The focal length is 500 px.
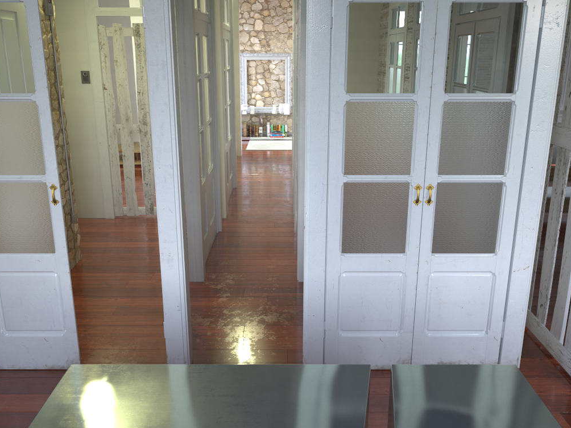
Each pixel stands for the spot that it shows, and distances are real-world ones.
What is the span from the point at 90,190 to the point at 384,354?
13.0 ft

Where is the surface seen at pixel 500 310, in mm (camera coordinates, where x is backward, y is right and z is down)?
(-2924, 1233, 552)

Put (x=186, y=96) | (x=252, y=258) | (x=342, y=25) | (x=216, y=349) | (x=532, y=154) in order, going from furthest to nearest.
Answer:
(x=252, y=258) → (x=186, y=96) → (x=216, y=349) → (x=532, y=154) → (x=342, y=25)

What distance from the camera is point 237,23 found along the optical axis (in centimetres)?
840

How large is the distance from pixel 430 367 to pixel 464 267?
103cm

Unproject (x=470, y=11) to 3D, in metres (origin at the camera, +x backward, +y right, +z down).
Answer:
(-2.43, 0.91, -1.00)

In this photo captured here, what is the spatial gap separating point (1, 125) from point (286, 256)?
8.83 ft

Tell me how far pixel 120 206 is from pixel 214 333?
2.82 meters

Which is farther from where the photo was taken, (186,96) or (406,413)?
(186,96)

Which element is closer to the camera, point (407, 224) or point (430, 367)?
point (430, 367)

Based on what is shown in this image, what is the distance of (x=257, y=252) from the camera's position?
477cm

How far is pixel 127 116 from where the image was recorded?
17.7ft

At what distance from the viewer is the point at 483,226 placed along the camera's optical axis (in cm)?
278

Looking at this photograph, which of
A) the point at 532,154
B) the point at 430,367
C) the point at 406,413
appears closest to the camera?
the point at 406,413

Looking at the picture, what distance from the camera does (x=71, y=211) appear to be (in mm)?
4354

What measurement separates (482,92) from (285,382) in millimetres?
1737

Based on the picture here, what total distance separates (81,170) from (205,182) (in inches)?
75.6

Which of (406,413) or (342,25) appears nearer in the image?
(406,413)

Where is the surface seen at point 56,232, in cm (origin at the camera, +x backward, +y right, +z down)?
(-277, -126, 10)

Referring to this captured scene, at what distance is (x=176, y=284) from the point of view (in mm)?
2855

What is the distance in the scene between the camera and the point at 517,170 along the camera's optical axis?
267cm

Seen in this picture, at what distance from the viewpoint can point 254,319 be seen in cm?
359

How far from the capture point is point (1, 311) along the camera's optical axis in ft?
9.64
